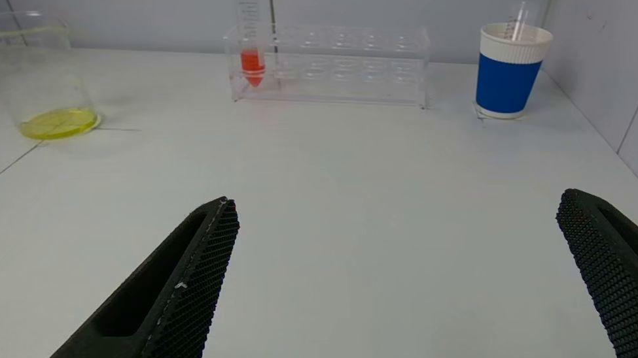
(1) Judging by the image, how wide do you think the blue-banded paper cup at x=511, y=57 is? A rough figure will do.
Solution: roughly 6cm
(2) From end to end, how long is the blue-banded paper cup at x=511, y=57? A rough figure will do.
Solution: roughly 9cm
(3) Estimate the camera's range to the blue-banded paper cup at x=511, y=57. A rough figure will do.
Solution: roughly 45cm
